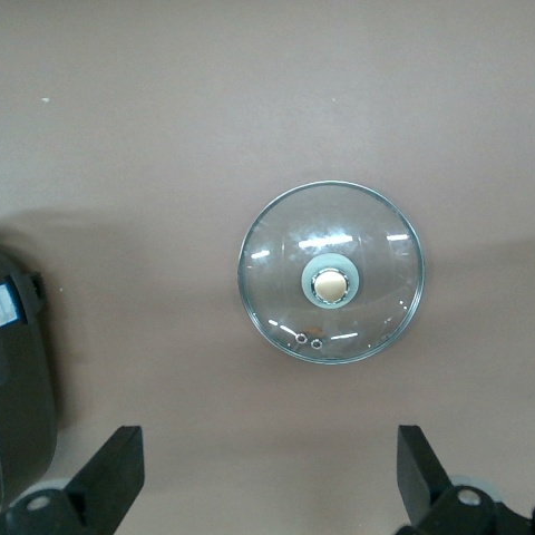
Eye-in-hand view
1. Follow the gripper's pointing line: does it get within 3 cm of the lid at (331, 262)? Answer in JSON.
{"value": false}
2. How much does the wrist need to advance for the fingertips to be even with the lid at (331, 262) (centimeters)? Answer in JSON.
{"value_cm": 37.1}
